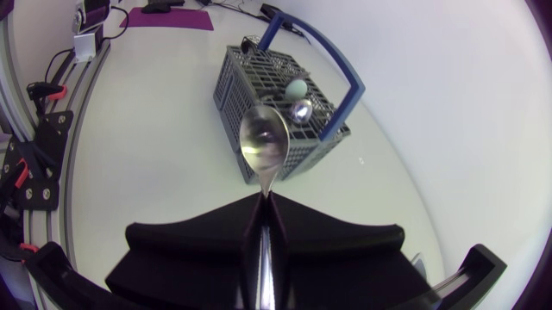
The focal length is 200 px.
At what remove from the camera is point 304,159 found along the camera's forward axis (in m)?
0.276

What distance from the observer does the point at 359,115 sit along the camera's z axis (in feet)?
2.091

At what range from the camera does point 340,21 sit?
0.762 m

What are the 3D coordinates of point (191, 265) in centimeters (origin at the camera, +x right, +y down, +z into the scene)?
(-1.9, 2.9, 3.8)

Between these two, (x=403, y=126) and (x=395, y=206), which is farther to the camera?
(x=403, y=126)

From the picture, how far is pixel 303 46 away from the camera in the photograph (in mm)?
860

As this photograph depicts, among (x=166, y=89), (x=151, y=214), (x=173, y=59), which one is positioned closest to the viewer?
(x=151, y=214)

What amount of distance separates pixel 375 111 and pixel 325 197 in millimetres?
522

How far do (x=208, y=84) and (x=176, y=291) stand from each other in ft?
1.408

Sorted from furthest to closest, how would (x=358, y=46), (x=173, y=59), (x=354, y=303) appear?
1. (x=358, y=46)
2. (x=173, y=59)
3. (x=354, y=303)

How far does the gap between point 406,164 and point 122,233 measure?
0.809 m

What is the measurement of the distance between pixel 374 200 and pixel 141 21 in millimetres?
892

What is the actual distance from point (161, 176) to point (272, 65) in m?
0.256

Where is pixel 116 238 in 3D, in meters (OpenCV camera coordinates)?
(-0.191, 0.118, 0.172)

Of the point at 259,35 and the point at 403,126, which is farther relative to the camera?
the point at 259,35

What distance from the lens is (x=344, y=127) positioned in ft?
0.970

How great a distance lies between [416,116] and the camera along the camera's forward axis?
548 millimetres

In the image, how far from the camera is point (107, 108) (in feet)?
0.866

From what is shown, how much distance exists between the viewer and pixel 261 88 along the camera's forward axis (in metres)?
0.264

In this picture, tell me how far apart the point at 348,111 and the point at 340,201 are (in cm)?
21.8

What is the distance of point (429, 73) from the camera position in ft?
1.560

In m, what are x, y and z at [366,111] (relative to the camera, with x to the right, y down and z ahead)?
(0.390, -0.133, 0.698)
